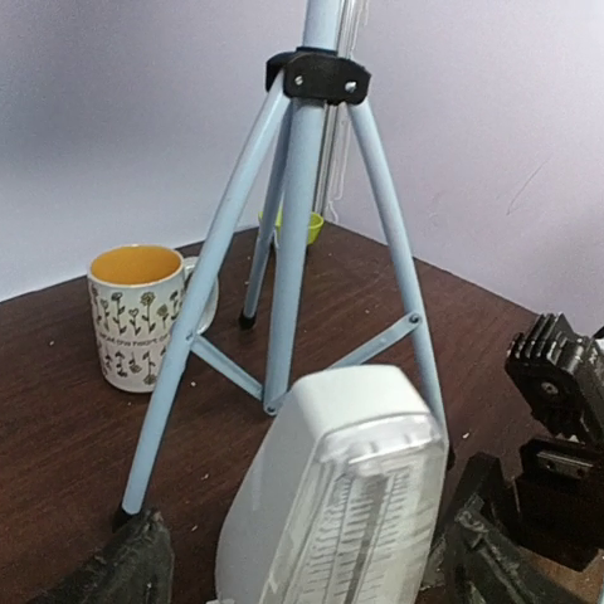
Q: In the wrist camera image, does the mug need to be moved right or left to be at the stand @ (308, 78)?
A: right
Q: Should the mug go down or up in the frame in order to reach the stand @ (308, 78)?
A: up
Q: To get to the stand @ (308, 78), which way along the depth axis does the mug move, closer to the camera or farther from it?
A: closer
